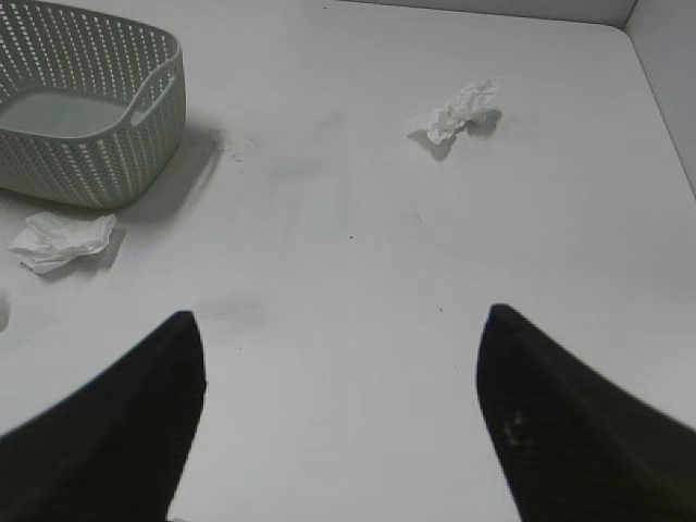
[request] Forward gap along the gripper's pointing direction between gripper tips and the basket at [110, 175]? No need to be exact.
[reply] 12 in.
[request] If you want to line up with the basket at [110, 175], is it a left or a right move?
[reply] Left.
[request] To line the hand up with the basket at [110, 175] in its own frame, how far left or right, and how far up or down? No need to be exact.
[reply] Left: 7 in, down: 2 in.
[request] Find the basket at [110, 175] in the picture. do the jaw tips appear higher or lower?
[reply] Lower.
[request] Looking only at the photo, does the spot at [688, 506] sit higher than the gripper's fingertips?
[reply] No.
